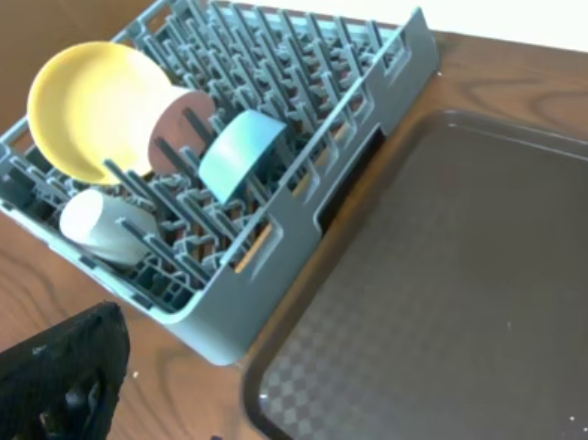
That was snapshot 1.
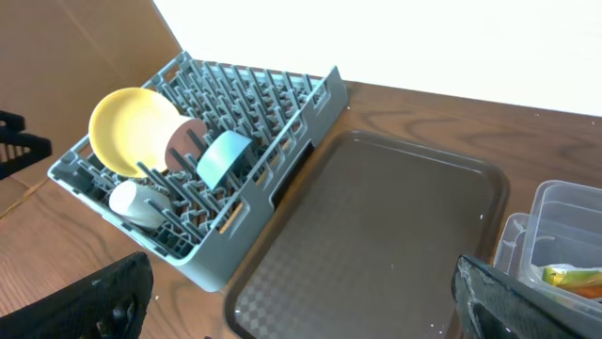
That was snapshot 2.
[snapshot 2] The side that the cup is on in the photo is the left.
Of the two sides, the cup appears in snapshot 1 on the left.
